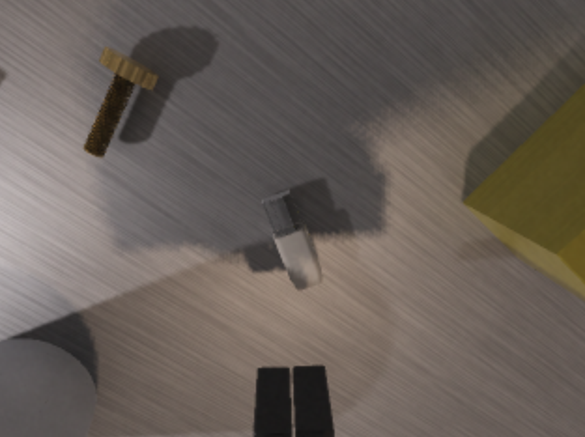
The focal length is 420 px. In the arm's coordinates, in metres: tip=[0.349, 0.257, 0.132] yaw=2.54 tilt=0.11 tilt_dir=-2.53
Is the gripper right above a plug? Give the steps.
Plug: at (292, 241)
Going straight down, the gripper lands at: (283, 297)
Offset right in the picture: about 0.004 m
Offset up in the picture: about 0.032 m
Picture right, in the arm's axes = (cos(yaw), sin(yaw)) = (cos(2.54), sin(2.54)) = (-0.824, 0.566)
Picture up, in the arm's axes = (-sin(yaw), cos(yaw)) = (-0.566, -0.824)
Move = offset right * picture right + offset up * picture up = 0.004 * (-0.824, 0.566) + 0.032 * (-0.566, -0.824) = (-0.021, -0.024) m
New position = tip + move = (0.349, 0.257) + (-0.021, -0.024) = (0.328, 0.233) m
Distance to move = sqrt((-0.021)^2 + (-0.024)^2) = 0.032 m
Lined up (within 0.02 m)? 0.032 >= 0.02, so no
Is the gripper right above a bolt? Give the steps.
Bolt: at (116, 98)
Going straight down, the gripper lands at: (283, 297)
Offset right in the picture: about -0.056 m
Offset up in the picture: about 0.088 m
Picture right, in the arm's axes = (cos(yaw), sin(yaw)) = (cos(2.54), sin(2.54)) = (-0.824, 0.566)
Picture up, in the arm's axes = (-sin(yaw), cos(yaw)) = (-0.566, -0.824)
Move = offset right * picture right + offset up * picture up = -0.056 * (-0.824, 0.566) + 0.088 * (-0.566, -0.824) = (-0.004, -0.104) m
New position = tip + move = (0.349, 0.257) + (-0.004, -0.104) = (0.345, 0.153) m
Distance to move = sqrt((-0.004)^2 + (-0.104)^2) = 0.104 m
Lined up (within 0.02 m)? 0.104 >= 0.02, so no
